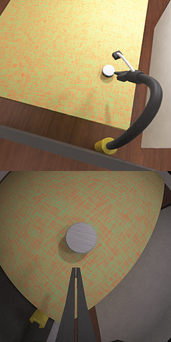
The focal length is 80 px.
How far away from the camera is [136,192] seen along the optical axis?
214mm

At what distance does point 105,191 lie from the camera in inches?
8.31

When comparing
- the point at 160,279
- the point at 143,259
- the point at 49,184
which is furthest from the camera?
the point at 143,259

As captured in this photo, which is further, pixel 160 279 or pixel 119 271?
pixel 160 279

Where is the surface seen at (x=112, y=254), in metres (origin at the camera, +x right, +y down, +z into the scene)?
(0.084, -0.005, 0.235)

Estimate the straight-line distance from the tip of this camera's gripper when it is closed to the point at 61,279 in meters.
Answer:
0.141

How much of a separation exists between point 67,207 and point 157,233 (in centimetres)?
92.6

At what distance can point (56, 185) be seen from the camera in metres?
0.198

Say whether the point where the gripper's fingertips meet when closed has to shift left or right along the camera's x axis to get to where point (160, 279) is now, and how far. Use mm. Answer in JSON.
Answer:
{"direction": "right", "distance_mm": 503}

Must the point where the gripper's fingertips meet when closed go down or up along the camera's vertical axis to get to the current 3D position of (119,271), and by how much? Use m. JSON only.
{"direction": "down", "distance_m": 0.029}

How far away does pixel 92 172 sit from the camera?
0.646ft

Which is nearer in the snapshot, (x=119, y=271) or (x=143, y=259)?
(x=119, y=271)

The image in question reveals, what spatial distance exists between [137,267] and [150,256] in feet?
0.507

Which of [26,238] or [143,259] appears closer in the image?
[26,238]

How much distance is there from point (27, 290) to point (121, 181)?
0.634 metres

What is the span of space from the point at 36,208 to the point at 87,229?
8.30 inches

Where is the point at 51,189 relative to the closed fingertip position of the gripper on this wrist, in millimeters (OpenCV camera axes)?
(-109, -284, 77)

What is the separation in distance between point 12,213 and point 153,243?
108.7cm

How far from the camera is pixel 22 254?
0.220 metres

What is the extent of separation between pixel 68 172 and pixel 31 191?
7.32 inches

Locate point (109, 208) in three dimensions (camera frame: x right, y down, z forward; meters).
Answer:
(0.087, -0.160, 0.219)

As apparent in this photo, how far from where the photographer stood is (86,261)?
23.3 centimetres

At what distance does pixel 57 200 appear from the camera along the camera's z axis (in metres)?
0.208

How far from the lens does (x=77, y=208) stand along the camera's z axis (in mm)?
215

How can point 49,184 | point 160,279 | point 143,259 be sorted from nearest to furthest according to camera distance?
point 49,184 < point 160,279 < point 143,259

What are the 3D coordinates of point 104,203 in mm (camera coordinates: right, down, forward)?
(71, -182, 216)

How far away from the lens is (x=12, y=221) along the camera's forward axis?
0.201 meters
